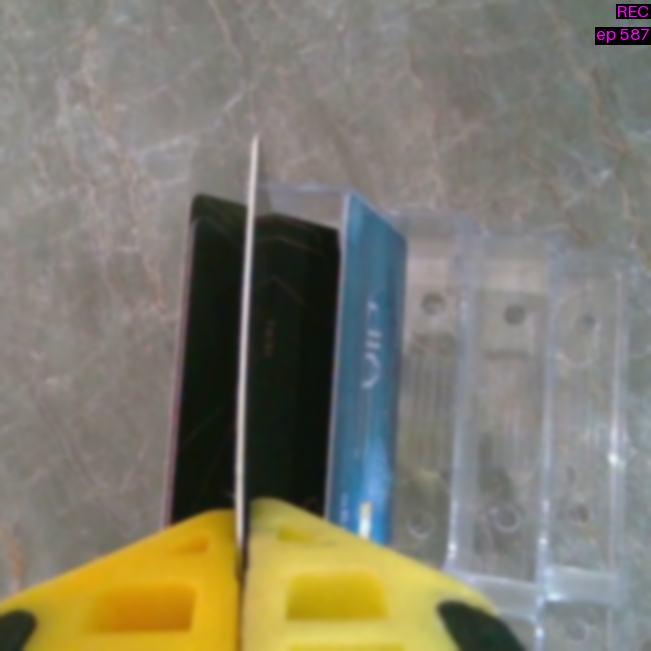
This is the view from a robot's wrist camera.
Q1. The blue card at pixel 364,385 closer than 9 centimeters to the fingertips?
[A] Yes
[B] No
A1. A

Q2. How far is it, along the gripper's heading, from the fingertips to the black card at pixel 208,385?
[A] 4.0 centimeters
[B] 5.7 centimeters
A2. A

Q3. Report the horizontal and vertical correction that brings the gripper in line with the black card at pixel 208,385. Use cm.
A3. 0.9 centimeters left, 0.1 centimeters up

